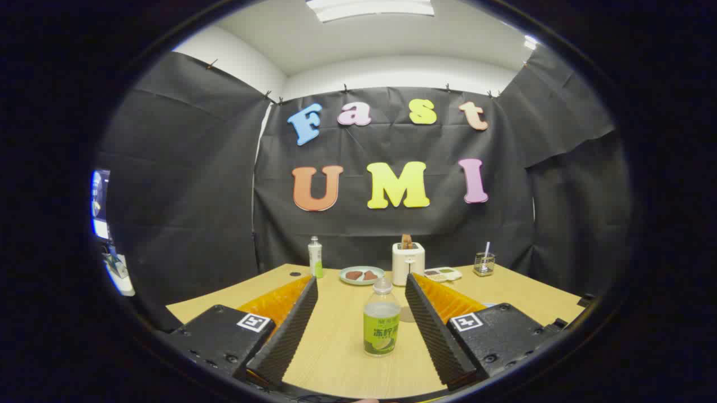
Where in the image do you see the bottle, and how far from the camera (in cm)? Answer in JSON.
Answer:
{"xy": [382, 318], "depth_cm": 22.3}

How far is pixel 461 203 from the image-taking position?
88.8 centimetres

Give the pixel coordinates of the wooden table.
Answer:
(336,348)

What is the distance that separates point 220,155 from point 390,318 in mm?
1065

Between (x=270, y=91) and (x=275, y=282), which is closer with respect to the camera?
(x=275, y=282)

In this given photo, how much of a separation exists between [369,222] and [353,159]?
417 millimetres

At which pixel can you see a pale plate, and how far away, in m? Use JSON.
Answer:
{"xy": [362, 275], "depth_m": 0.737}

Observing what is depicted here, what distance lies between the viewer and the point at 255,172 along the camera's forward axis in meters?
0.990

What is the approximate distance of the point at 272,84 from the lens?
1169 mm

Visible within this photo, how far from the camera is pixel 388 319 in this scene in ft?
0.733

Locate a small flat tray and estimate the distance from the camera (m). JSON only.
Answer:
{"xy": [444, 273], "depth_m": 0.659}

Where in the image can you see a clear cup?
[484,264]

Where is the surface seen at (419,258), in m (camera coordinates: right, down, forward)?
(0.223, 0.240, 0.604)

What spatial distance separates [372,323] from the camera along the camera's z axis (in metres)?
0.227

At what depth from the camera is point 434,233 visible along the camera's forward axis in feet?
2.913

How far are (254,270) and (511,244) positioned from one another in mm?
1586

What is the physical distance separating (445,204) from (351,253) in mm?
589

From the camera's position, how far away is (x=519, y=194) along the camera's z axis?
812 mm

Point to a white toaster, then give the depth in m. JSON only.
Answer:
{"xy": [407, 263], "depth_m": 0.602}

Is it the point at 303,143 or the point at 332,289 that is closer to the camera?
the point at 332,289

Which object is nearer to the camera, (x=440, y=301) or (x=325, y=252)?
(x=440, y=301)

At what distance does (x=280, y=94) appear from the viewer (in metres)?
1.271

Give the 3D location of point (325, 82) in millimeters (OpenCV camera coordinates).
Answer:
(-295, -1180, 1207)
